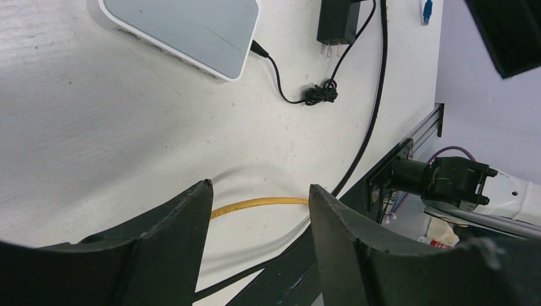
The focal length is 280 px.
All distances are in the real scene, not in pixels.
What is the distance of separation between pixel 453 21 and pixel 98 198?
75.7 cm

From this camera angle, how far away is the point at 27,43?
0.465 ft

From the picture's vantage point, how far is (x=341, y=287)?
0.08 m

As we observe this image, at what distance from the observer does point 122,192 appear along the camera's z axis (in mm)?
191

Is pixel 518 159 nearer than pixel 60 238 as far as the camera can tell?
No

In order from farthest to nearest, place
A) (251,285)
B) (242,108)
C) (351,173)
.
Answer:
(351,173) → (251,285) → (242,108)

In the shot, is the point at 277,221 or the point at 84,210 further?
the point at 277,221

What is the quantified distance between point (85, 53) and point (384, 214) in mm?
552

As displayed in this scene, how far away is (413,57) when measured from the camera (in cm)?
51.4

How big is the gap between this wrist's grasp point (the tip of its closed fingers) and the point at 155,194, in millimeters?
101

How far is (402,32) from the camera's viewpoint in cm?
45.9

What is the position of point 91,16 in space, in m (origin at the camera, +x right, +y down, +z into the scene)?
(-0.103, -0.081, 0.159)

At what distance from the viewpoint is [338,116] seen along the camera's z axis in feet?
1.21

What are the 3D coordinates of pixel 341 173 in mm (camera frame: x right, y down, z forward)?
(107, 25, 406)

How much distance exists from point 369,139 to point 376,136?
0.02 meters

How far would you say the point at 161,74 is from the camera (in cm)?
19.4

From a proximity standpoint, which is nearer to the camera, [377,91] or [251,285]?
[251,285]

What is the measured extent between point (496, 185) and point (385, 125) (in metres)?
0.18

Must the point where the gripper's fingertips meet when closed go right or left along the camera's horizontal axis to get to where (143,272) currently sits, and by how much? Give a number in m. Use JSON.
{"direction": "left", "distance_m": 0.028}

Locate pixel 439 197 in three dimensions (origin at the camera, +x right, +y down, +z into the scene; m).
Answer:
(0.276, 0.067, 0.441)

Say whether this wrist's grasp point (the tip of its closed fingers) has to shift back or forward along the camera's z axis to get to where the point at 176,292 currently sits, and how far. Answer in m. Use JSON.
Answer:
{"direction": "back", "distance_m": 0.053}

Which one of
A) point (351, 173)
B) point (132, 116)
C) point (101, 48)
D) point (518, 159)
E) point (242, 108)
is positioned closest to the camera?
point (101, 48)

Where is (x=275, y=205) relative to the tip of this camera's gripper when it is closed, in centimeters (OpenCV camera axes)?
(1.3, 3.9, 16.4)

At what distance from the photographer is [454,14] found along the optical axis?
0.60 meters

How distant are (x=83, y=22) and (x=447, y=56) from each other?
0.74 meters

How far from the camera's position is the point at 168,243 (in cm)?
8.8

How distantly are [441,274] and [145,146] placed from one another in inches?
7.66
